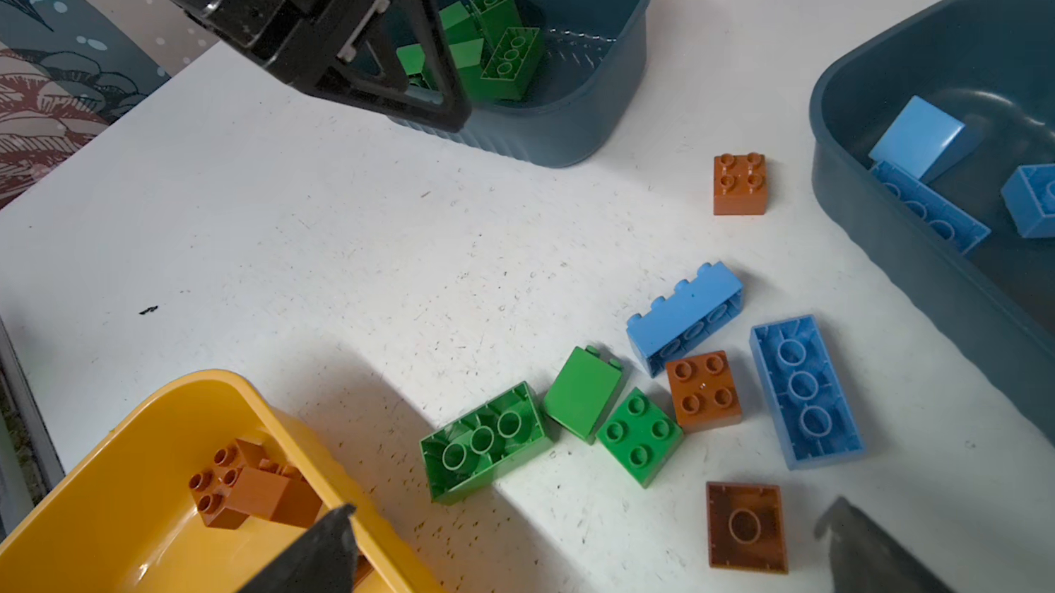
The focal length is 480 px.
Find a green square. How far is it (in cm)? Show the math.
Location: (499, 437)
Endpoints: (465, 415), (499, 476)
Apparent size = √((499 − 465)² + (476 − 415)²) = 70 px
Actual size ≈ 3.7 cm
Depth = focal length × actual size ÷ apparent size = 480 × 3.7 ÷ 70 = 25.4 cm
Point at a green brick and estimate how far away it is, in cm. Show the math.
Location: (640, 435)
Endpoints: (612, 413), (665, 459)
Apparent size = √((665 − 612)² + (459 − 413)²) = 70 px
Actual size ≈ 3.3 cm
Depth = focal length × actual size ÷ apparent size = 480 × 3.3 ÷ 70 = 22.6 cm
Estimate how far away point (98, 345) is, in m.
0.37
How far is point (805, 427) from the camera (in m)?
0.22
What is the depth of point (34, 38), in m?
0.52
